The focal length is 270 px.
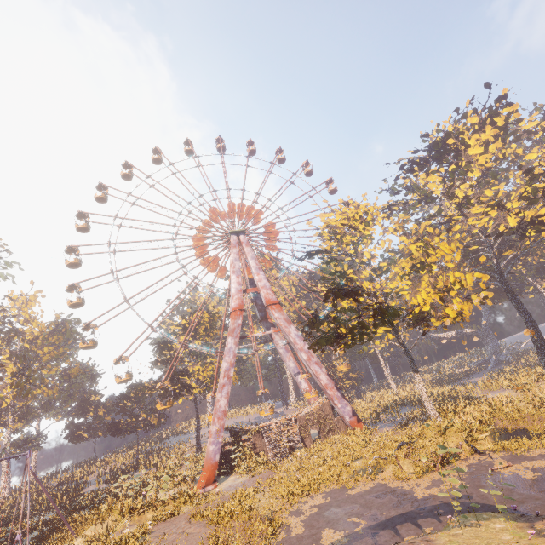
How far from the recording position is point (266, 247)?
1631 inches

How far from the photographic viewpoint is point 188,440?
160 feet

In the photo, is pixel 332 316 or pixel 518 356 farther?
pixel 518 356

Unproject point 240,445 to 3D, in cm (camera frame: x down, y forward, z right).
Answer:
(1704, 2680, -314)

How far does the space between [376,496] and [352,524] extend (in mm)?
2927

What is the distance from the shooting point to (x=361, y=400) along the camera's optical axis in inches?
1972

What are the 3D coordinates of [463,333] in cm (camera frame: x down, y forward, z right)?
(1323, 5922, 4155)

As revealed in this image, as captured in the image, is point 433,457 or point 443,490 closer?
point 443,490

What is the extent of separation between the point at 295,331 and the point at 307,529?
1918 cm

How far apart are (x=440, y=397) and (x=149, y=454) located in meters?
43.4

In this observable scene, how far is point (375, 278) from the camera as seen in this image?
2450 centimetres

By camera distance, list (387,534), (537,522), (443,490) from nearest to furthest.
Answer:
1. (537,522)
2. (387,534)
3. (443,490)

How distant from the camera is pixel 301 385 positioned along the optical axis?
1391 inches

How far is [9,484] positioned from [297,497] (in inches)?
1995

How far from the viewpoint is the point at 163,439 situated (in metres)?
53.0

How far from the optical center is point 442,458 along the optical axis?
50.4 feet

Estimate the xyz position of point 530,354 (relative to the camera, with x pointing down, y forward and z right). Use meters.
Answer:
(15.51, 51.44, 48.79)

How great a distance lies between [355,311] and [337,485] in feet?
36.7

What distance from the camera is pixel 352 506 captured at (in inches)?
544

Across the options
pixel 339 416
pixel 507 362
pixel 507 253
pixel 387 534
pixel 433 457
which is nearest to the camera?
pixel 387 534

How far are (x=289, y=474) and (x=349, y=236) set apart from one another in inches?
778

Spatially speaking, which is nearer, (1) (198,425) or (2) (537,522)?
(2) (537,522)

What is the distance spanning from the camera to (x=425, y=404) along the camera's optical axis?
2058 centimetres
